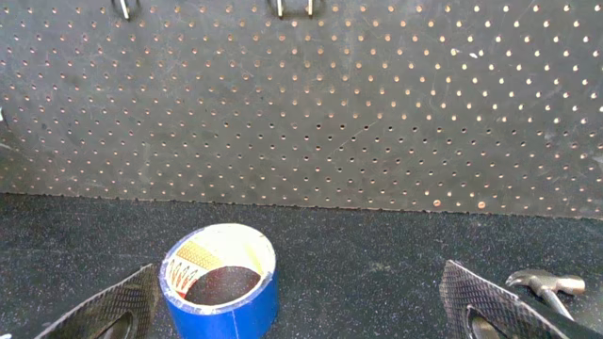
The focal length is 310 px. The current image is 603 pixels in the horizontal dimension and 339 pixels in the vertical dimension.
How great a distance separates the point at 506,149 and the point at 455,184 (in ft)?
0.202

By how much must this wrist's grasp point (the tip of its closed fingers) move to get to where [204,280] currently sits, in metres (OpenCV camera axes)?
(-0.089, 0.070, 0.189)

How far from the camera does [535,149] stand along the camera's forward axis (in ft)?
1.053

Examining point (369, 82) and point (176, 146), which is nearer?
point (369, 82)

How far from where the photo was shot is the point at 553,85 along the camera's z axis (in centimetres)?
29.1

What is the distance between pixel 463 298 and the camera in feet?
0.281

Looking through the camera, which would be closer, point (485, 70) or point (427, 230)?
point (485, 70)

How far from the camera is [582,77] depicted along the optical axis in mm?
286

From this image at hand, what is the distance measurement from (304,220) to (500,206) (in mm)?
228

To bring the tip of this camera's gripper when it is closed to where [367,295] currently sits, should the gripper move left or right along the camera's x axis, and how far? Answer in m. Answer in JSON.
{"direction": "right", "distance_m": 0.059}

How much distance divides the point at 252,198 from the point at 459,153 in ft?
0.796

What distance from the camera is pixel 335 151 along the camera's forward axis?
1.128 feet

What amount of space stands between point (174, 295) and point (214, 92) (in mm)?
204

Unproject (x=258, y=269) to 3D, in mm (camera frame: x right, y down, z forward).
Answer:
(-39, 92, 293)

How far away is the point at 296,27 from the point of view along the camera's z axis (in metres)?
0.290

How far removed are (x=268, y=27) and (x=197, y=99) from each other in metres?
0.107

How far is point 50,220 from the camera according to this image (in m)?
0.367

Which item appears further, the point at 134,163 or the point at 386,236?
the point at 134,163

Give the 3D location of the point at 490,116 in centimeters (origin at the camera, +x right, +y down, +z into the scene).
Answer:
(19.2, -5.7, 31.0)

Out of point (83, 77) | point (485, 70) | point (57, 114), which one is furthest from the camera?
point (57, 114)

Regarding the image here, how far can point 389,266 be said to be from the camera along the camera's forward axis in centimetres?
29.7

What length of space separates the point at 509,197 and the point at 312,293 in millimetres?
252

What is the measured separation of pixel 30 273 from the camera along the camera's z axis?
297mm

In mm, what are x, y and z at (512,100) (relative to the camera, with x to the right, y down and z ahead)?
(208, -71, 301)

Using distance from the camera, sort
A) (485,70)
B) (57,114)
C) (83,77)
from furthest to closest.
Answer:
(57,114) > (83,77) > (485,70)

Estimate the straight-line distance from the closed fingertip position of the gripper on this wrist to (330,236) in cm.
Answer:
24.1

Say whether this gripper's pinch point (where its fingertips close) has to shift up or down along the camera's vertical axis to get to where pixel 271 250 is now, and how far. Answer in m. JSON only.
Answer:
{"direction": "down", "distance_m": 0.033}
